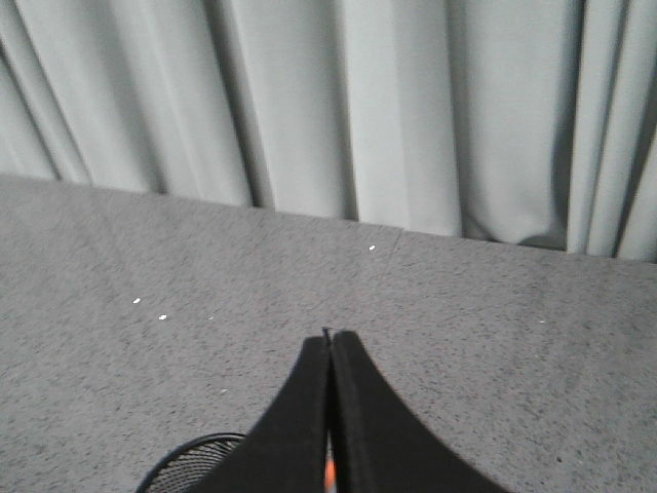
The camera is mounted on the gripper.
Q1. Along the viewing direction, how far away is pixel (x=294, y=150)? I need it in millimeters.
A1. Close to 624 mm.

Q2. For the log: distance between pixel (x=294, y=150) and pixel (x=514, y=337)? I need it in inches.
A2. About 13.1 in.

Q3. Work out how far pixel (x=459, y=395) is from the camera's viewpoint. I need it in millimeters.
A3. I'd estimate 421 mm.

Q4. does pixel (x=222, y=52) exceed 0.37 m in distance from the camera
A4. Yes

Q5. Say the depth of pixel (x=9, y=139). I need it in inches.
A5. Depth: 31.0 in.

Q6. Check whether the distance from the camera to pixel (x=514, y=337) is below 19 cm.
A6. No

